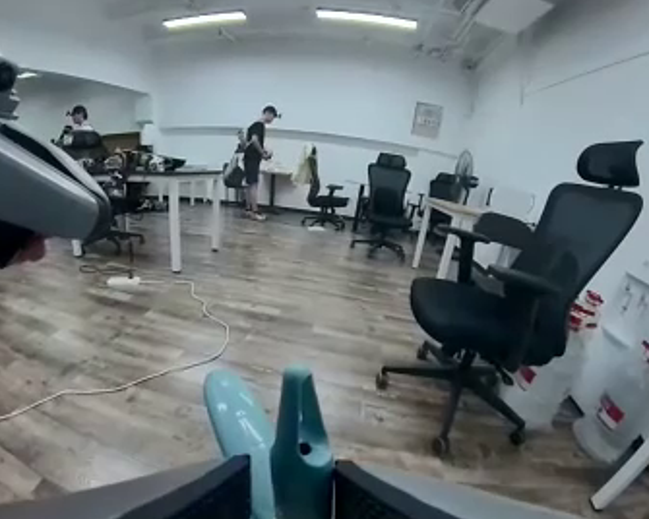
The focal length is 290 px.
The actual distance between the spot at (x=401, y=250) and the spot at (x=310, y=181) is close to 1.84 meters.
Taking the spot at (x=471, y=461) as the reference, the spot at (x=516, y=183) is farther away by 2.04 meters.
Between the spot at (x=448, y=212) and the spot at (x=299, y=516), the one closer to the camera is the spot at (x=299, y=516).
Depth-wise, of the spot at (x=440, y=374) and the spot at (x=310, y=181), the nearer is the spot at (x=440, y=374).
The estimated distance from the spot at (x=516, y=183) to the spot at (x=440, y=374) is 2.66 meters.
